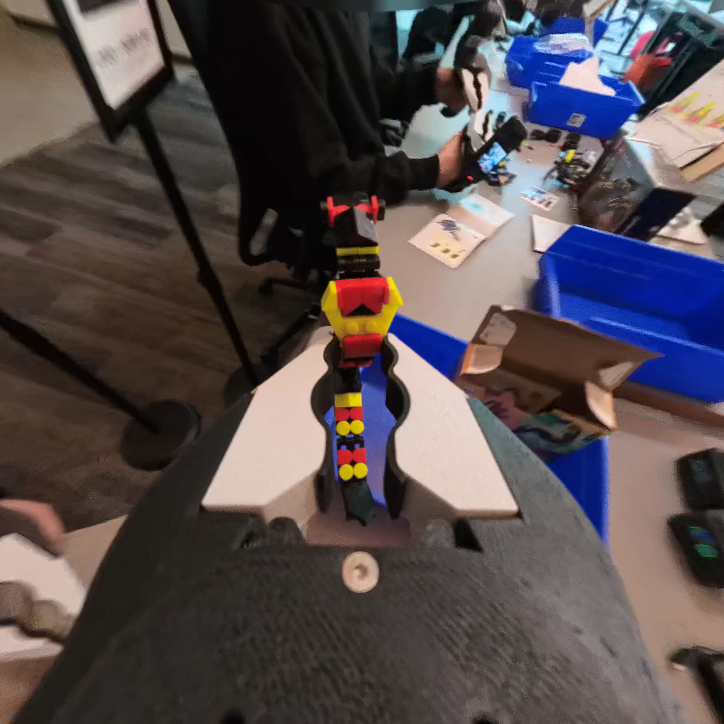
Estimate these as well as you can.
| distance from point 361,207 to point 496,342 (mm) | 220 |
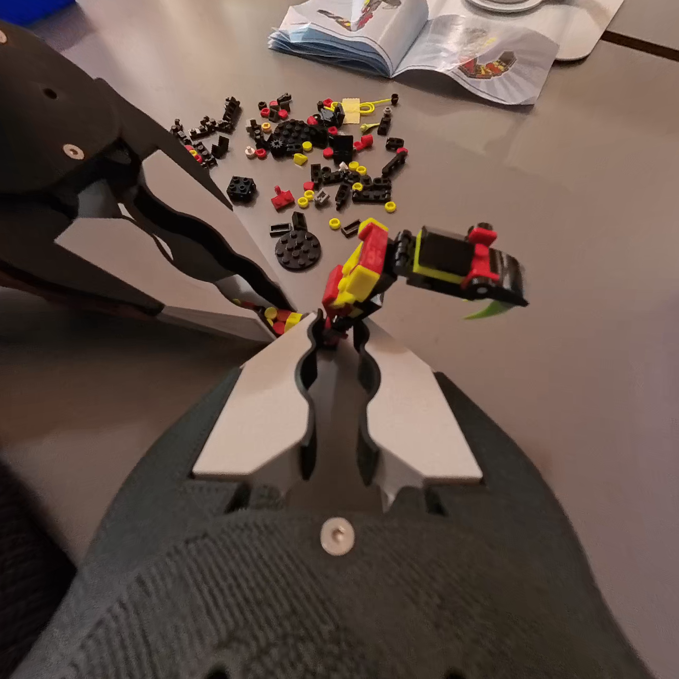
| distance from point 348,98 to point 205,87 (mm) | 139 |
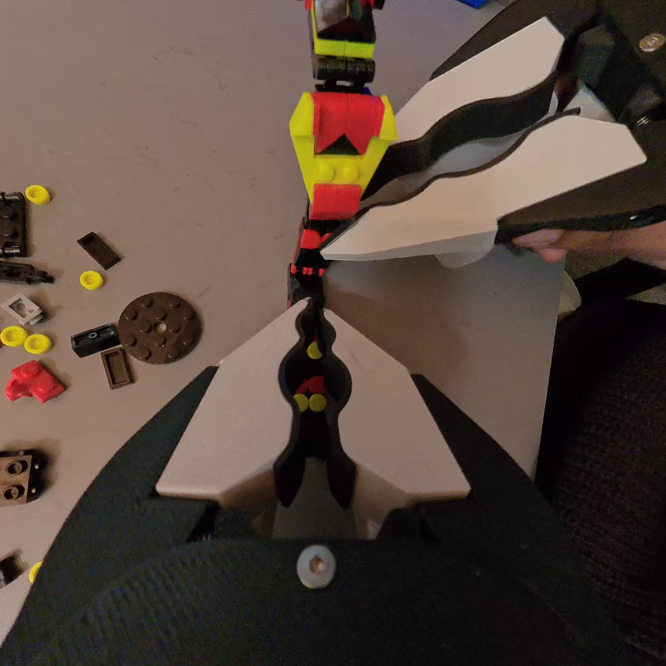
| distance from point 201,74 to point 571,92 (mm) | 176 |
